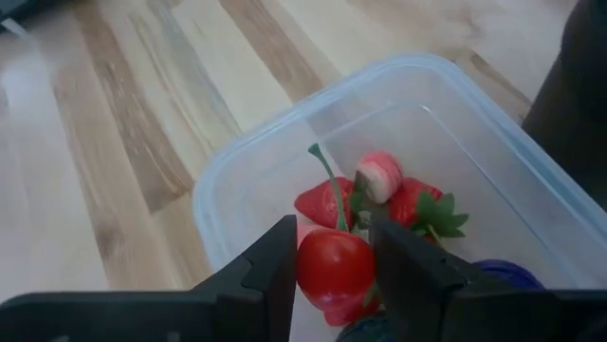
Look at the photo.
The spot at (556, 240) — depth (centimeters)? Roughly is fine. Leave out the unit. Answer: 17
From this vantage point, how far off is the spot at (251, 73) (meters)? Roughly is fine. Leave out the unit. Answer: 0.25
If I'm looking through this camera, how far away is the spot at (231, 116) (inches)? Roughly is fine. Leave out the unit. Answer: 9
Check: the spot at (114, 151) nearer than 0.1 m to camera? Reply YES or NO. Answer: NO
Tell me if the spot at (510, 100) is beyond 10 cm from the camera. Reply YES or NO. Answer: YES
